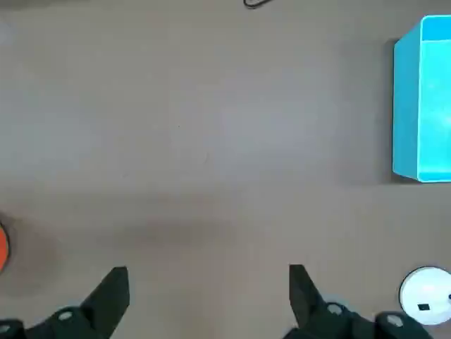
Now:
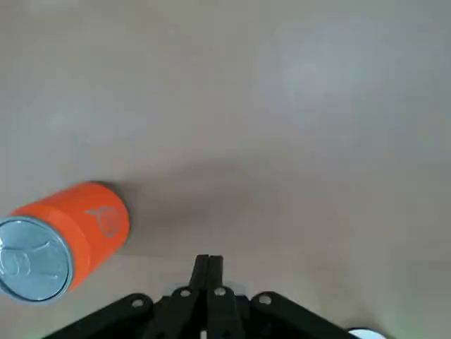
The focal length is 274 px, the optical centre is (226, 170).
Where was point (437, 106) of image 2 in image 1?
[290, 186]
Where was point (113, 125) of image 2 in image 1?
[10, 158]
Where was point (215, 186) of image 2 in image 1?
[98, 229]
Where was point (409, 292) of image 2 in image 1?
out of view
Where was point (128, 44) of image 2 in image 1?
[37, 90]
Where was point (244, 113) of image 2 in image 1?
[132, 167]
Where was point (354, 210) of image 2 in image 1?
[220, 267]
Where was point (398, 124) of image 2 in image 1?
[260, 196]
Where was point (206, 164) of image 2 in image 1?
[93, 207]
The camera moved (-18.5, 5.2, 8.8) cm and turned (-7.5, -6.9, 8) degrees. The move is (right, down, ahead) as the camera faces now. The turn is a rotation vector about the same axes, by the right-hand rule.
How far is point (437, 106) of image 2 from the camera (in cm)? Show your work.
Match in image 1: (290, 186)
Lens distortion: small
With the camera's turn undone = (290, 186) rotated by (7.5, 6.9, -8) degrees = (325, 138)
Parallax in x = 325 − 437 = -112 px
Pixels from centre = 325 − 226 = 99 px
Depth = (focal length × move right − pixels from centre × move ahead) ÷ parallax = (274 × (-18.5) − 99 × 8.8) ÷ (-112) = (-5069 − 871.2) ÷ (-112) = -5940.2 ÷ (-112) = 53.0 cm
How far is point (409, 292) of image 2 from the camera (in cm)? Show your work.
Match in image 1: out of view, so can't triangulate
Depth ≈ 60.8 cm
